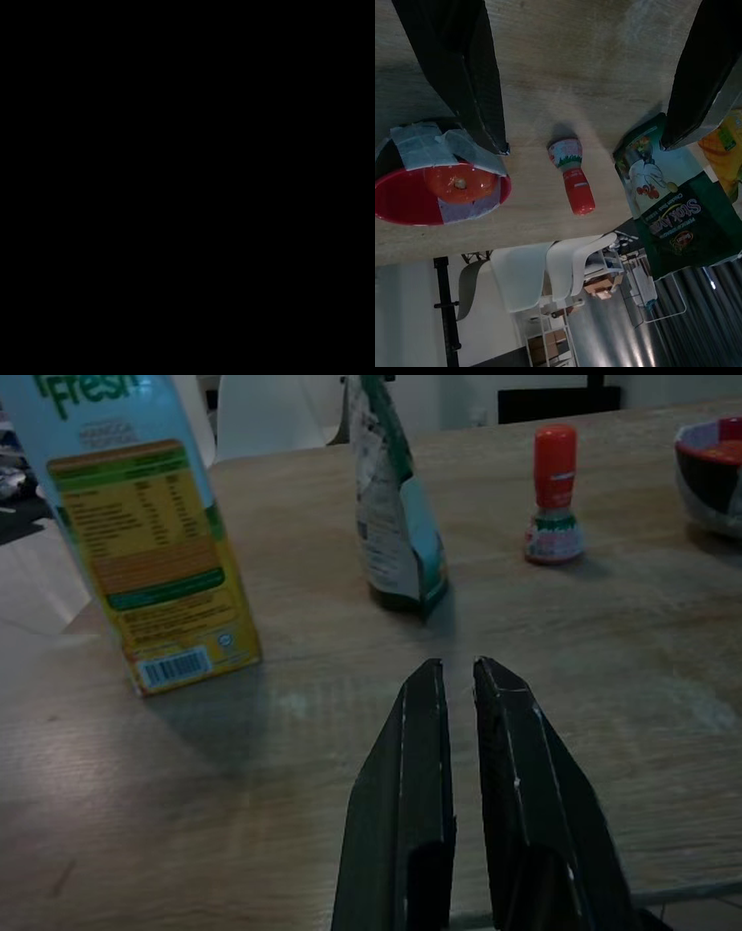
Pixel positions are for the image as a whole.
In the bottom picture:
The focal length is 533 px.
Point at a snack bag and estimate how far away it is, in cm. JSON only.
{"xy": [384, 495], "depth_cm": 28.3}
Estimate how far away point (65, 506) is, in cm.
22.7
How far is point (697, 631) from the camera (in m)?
0.288
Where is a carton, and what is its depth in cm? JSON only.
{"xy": [119, 495], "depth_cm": 23.3}
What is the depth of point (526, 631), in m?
0.305
